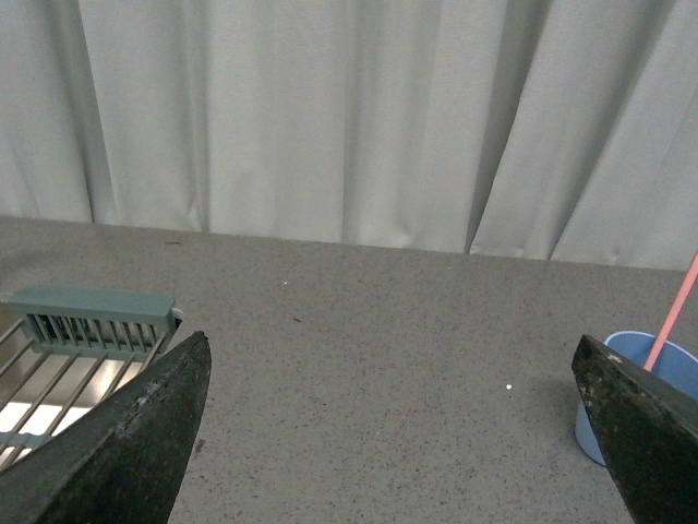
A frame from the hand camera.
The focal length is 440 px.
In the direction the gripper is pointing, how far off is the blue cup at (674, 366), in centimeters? roughly 19.4 cm
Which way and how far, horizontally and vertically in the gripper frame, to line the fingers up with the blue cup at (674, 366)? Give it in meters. right: 0.264 m, down: 0.181 m
